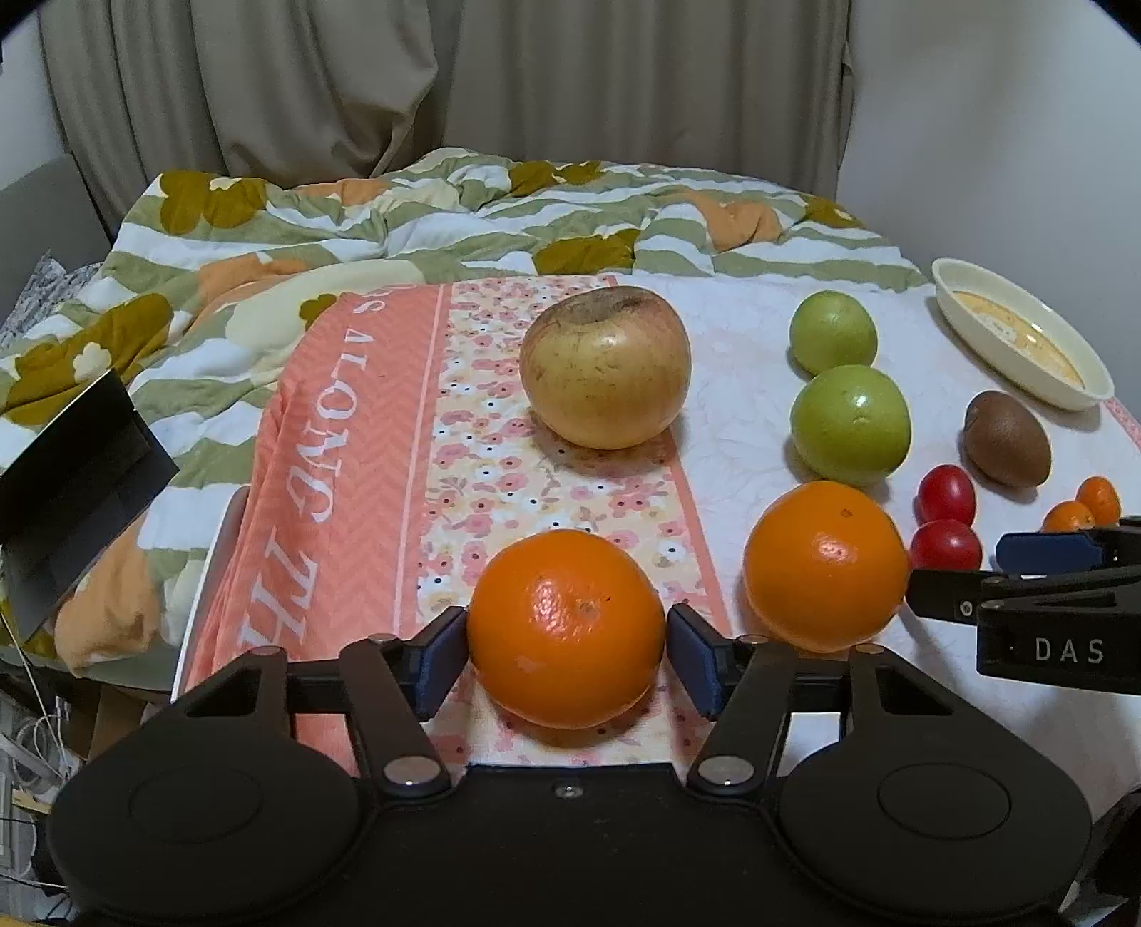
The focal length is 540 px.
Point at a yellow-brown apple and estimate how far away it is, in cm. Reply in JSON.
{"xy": [605, 366], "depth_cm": 18.8}
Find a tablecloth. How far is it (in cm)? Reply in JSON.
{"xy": [343, 457], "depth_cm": 22.5}
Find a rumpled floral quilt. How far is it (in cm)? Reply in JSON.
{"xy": [428, 207], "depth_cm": 81.8}
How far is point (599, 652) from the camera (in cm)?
12.7
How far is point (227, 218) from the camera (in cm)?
71.0
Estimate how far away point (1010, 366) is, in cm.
27.6
